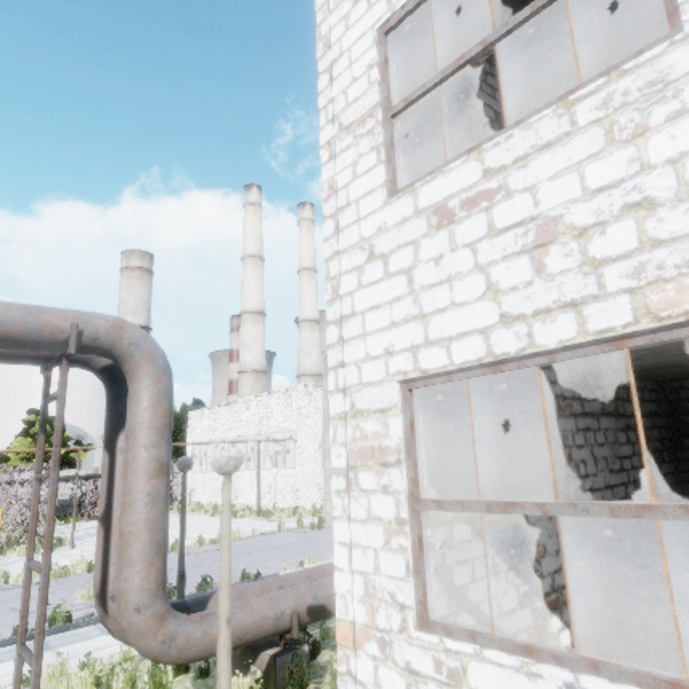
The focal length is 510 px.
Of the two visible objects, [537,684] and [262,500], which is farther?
[262,500]

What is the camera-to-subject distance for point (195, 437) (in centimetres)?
4613

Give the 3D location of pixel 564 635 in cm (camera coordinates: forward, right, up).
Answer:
(699, 308, -403)

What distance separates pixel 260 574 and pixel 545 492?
1048 cm

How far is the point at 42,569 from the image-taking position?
669cm

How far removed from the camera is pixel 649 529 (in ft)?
30.3

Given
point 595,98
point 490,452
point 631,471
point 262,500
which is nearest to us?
point 595,98

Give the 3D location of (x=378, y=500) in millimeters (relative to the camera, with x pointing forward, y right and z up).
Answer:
(4920, 344, -1461)

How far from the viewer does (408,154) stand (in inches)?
272

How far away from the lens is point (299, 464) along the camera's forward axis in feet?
109

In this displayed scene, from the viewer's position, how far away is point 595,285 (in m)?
3.36

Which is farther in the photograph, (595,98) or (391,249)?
(391,249)

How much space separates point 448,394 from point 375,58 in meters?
4.05

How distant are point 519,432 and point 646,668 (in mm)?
4335

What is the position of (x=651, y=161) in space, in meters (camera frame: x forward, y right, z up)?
(3.11, 2.02, 1.21)

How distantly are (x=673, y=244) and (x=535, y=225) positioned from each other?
1.04 metres

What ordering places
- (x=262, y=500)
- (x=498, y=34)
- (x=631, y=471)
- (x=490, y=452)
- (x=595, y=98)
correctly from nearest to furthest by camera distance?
(x=595, y=98), (x=498, y=34), (x=490, y=452), (x=631, y=471), (x=262, y=500)

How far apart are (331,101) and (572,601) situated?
7.61m

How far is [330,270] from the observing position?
5.91m

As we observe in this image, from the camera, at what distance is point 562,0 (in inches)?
153

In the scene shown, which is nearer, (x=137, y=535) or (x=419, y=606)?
(x=419, y=606)

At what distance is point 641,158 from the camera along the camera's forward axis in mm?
3164

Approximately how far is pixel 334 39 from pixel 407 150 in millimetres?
1613
